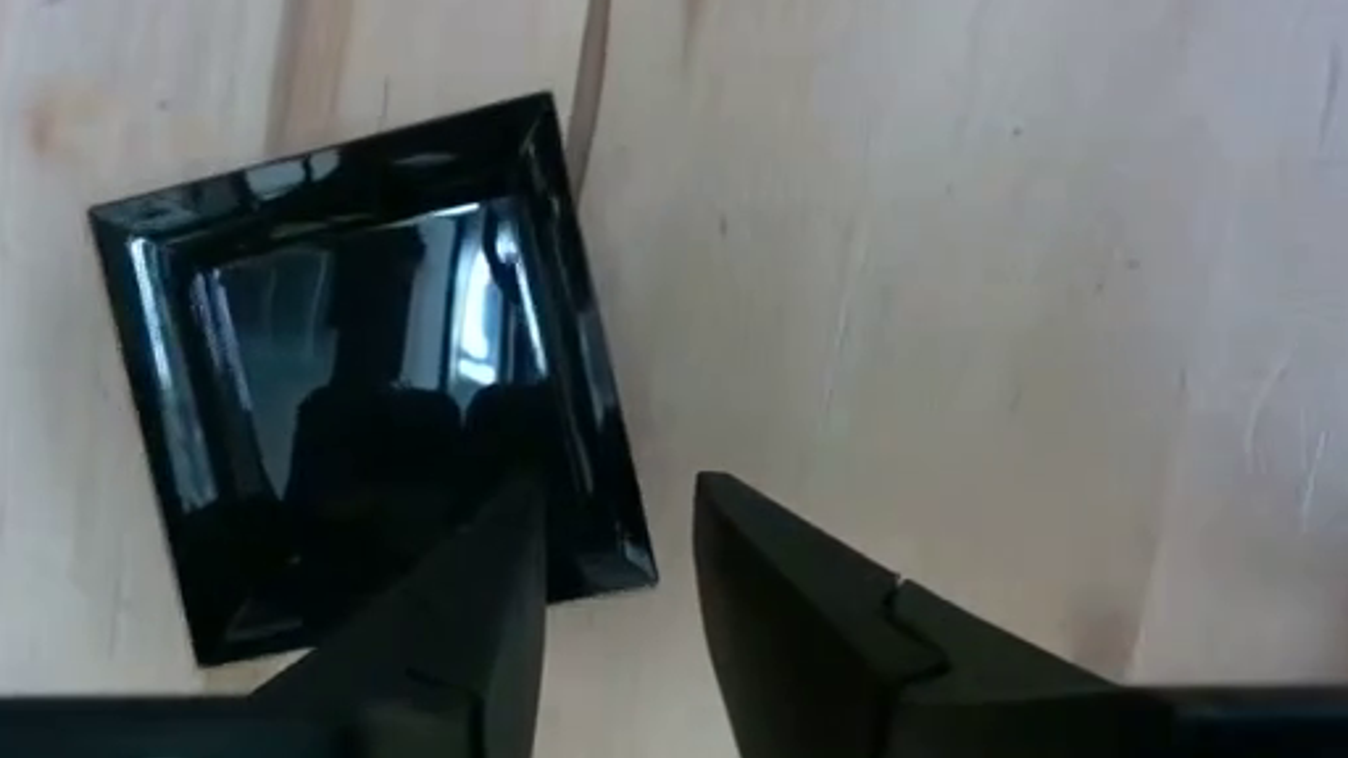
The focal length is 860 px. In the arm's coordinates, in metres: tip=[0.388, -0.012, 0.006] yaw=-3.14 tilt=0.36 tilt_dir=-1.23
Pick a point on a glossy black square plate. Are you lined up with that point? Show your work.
Glossy black square plate: pixel (367, 367)
Where the gripper would land: (641, 506)
Gap right in the image ≈ -0.039 m
Gap up in the image ≈ 0.019 m
Image right, in the arm's axes = (cos(yaw), sin(yaw)) = (cos(-3.14), sin(-3.14)) = (-1.000, -0.002)
Image up, in the arm's axes = (-sin(yaw), cos(yaw)) = (0.002, -1.000)
Move = gap right × image right + gap up × image up = -0.039 × (-1.000, -0.002) + 0.019 × (0.002, -1.000) = (0.039, -0.019) m
Target = tip + move = (0.388, -0.012) + (0.039, -0.019) = (0.427, -0.031) m
Distance to move = √(0.039² + (-0.019)²) = 0.043 m
Lined up (within 0.02 m)? 0.043 ≥ 0.02, so no
